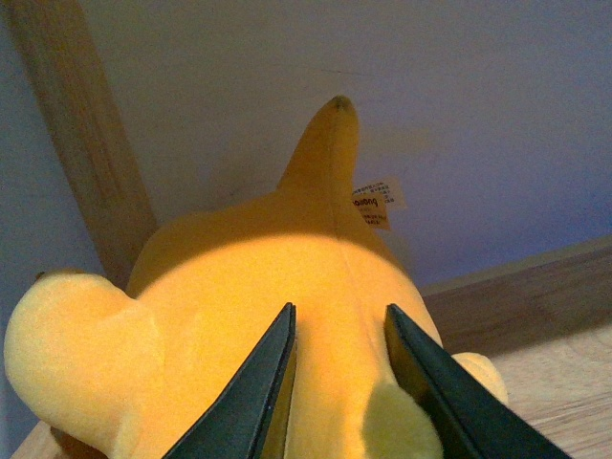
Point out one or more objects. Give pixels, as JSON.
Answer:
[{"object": "floppy ear", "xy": [320, 143]}, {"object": "pale wall", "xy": [430, 115]}, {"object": "plush", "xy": [268, 316]}, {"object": "wooden post", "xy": [81, 143]}, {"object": "wooden board", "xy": [555, 382]}]

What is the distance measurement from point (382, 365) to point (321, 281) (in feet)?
0.113

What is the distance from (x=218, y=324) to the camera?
0.113 metres

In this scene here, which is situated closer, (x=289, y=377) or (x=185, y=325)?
(x=289, y=377)

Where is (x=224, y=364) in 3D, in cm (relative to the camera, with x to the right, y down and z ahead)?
(-2.2, 3.6, 10.3)

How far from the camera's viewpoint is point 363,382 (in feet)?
0.266

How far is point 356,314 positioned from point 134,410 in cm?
6.9

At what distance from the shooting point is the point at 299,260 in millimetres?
122

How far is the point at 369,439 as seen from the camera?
0.069 metres

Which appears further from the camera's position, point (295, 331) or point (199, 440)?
point (295, 331)

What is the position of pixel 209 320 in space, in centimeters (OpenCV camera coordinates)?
(-2.9, 2.6, 11.5)

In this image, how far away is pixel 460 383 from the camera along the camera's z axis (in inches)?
2.71

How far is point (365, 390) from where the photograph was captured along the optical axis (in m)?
0.079

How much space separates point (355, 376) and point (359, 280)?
0.036 m

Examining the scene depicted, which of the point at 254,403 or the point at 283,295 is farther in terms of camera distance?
the point at 283,295

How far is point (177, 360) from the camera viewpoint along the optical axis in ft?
0.361

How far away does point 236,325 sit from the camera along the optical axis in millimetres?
112

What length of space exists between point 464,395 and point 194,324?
0.079m
